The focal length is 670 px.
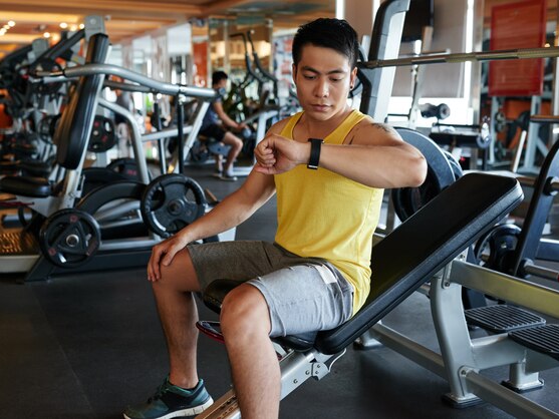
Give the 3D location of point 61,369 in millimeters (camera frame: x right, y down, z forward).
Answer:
(-750, 551, 2302)

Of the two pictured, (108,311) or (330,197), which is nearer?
(330,197)

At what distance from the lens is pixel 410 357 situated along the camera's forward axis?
2175 millimetres

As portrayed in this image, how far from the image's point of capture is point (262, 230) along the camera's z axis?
186 inches

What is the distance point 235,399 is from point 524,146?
4518mm

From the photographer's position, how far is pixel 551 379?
2.21 metres

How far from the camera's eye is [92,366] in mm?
2329

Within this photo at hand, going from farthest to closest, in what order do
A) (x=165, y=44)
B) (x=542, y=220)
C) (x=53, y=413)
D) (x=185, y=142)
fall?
(x=165, y=44)
(x=185, y=142)
(x=542, y=220)
(x=53, y=413)

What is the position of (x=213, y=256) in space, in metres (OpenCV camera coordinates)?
(-0.17, 0.12, 1.71)

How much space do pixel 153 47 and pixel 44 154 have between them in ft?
28.4

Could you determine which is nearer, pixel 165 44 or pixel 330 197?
pixel 330 197

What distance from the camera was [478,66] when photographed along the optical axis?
219 inches

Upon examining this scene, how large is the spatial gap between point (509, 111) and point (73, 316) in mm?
3987

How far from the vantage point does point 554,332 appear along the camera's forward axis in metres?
1.99

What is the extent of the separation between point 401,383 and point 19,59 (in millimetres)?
6212

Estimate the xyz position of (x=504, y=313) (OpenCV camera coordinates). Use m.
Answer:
(0.72, 0.34, 2.19)

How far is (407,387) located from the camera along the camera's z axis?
215 cm

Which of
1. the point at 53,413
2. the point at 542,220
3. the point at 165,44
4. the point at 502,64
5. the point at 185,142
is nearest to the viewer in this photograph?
the point at 53,413

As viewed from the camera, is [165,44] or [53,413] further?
[165,44]

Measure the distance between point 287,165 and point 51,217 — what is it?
2.15m

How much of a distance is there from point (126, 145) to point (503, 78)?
7.19 metres

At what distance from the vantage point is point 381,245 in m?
1.87

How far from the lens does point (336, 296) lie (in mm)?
1484
